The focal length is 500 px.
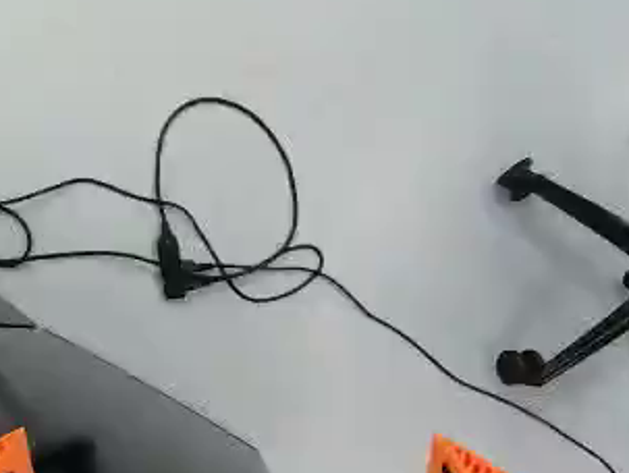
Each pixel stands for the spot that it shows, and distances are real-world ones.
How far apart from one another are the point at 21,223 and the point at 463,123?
0.898m

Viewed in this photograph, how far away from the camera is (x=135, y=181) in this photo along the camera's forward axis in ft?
3.117

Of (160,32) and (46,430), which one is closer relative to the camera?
(46,430)

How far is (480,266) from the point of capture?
1.087 meters

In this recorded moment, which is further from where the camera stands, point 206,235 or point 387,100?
point 387,100

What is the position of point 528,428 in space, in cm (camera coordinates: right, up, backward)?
(43.6, -39.6, -104.7)

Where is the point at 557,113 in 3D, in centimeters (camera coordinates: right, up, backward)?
(49.0, 24.1, -119.2)

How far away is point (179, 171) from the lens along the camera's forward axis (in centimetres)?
97.5

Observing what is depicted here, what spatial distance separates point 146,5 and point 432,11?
57.6cm

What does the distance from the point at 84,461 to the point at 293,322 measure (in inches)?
25.71

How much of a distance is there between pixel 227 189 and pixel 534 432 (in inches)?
31.39

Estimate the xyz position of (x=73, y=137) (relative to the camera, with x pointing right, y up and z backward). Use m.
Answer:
(-0.459, 0.190, -0.938)

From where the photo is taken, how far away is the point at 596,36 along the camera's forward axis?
1.250 metres

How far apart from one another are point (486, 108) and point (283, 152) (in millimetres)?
433

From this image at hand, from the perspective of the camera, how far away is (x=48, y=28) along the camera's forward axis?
96.9 centimetres

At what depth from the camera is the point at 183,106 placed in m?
1.003

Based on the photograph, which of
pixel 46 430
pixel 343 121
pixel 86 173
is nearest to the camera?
pixel 46 430

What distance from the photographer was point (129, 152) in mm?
959

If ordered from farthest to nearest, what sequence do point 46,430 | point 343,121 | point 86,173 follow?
point 343,121 > point 86,173 > point 46,430

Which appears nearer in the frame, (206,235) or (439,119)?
(206,235)

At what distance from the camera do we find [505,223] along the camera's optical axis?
111.7cm

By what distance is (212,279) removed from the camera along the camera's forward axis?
0.940 m

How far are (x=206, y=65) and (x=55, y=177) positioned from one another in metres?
0.367
